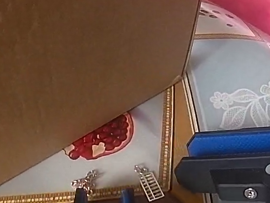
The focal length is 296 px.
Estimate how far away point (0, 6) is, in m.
0.08
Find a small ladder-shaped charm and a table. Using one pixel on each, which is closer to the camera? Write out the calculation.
Small ladder-shaped charm: at (148, 188), depth ≈ 13.6 cm
Table: at (248, 89), depth ≈ 17.4 cm
Comparison: 13.6 < 17.4
Closer to the camera: small ladder-shaped charm
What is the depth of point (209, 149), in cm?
13.0
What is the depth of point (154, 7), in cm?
12.2
